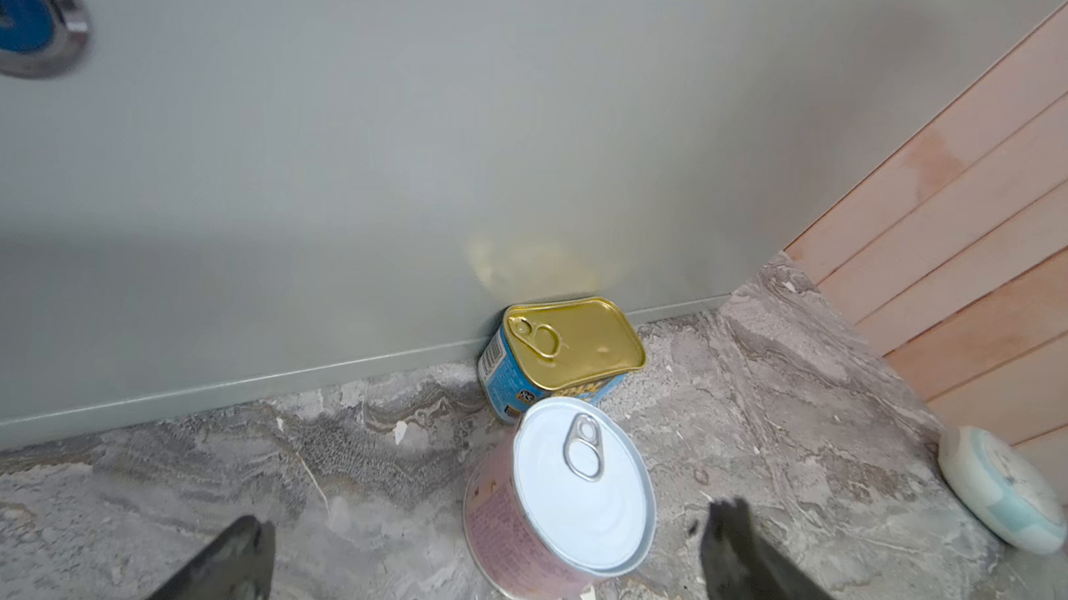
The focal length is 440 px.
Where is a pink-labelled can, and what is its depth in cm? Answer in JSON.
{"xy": [557, 500], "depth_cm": 19.4}
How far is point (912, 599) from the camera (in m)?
0.32
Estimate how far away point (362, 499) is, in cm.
21.9
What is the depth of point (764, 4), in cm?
17.0
